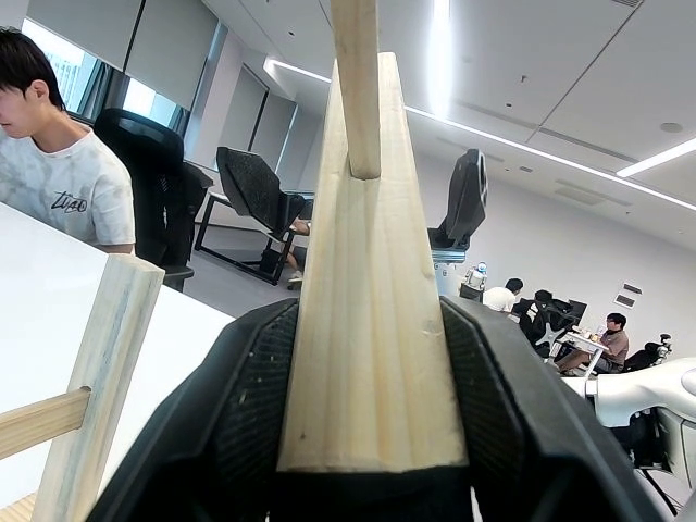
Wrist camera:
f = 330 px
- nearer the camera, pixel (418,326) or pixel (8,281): Pixel (418,326)
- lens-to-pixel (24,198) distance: 93.6cm
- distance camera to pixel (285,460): 6.9cm
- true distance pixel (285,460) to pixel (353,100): 9.7cm
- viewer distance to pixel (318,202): 11.5cm
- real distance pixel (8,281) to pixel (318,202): 73.5cm
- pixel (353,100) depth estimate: 9.8cm
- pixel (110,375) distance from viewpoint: 22.1cm
